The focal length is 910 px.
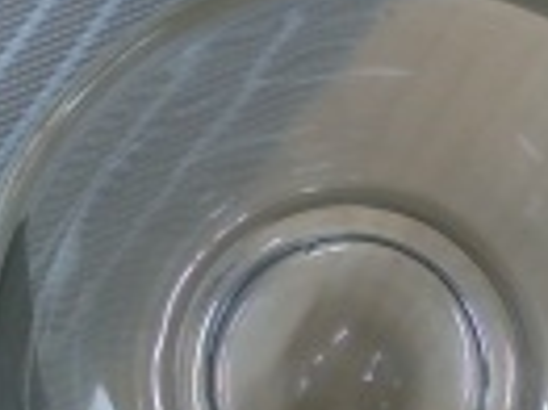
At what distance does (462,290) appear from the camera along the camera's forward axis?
0.143 metres

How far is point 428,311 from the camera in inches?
5.70

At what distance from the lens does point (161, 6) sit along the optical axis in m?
0.197

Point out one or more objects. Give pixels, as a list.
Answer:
- clear glass (386, 361)

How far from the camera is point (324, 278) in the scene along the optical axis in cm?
14.9

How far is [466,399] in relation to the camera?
0.140 m
